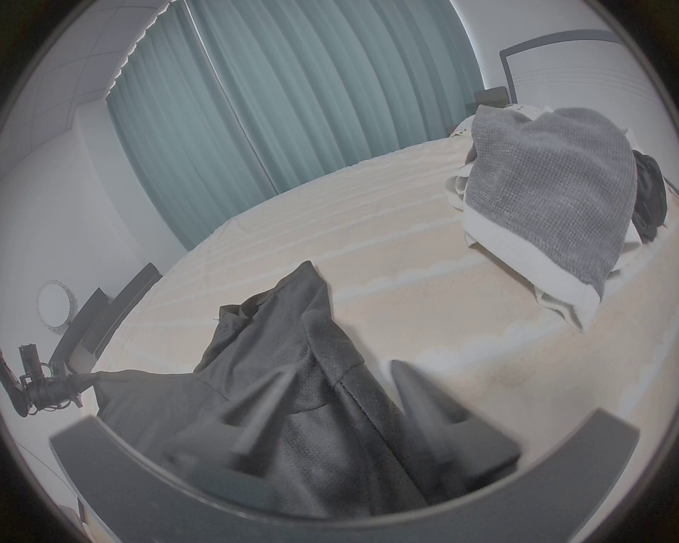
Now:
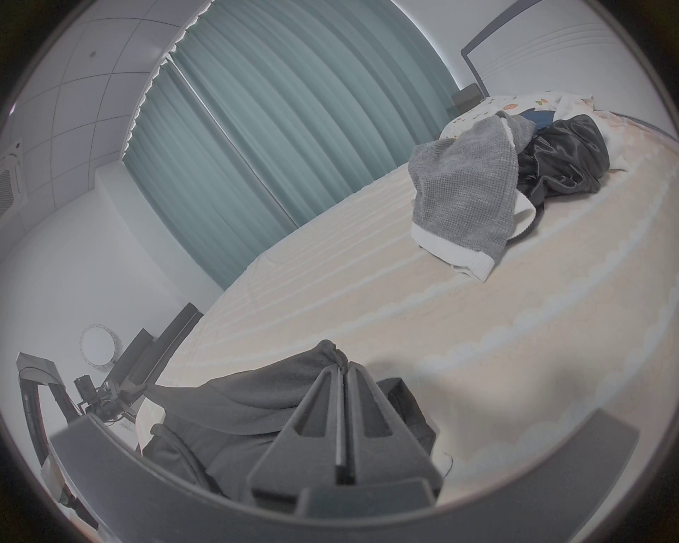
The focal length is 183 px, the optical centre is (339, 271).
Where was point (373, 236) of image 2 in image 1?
[384, 216]
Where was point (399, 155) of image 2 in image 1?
[404, 137]
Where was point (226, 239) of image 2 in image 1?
[198, 197]
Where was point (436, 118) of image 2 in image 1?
[452, 111]
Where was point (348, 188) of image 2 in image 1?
[342, 161]
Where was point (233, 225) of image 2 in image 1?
[207, 182]
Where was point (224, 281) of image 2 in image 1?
[190, 243]
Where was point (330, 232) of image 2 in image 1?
[317, 202]
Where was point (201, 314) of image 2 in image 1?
[159, 277]
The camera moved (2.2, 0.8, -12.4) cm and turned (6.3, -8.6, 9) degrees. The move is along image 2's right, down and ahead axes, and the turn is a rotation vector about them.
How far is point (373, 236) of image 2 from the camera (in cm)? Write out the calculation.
Match in image 1: (384, 216)
Lens distortion: small
With the camera's turn undone = (384, 216) rotated by (-6.3, 8.6, -9) degrees = (405, 227)
Shift in x = 405 - 373 = 32 px
Pixels from centre = 405 - 339 = 66 px
Depth = (focal length * move right - pixels from centre * move ahead) / shift = (183 * 2.2 - 66 * (-12.4)) / 32 = (402.6 - (-818.4)) / 32 = 1221 / 32 = 38.2 cm
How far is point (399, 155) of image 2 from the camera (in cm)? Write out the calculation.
Match in image 1: (404, 137)
Lens distortion: too large to triangulate
Depth ≈ 118.5 cm
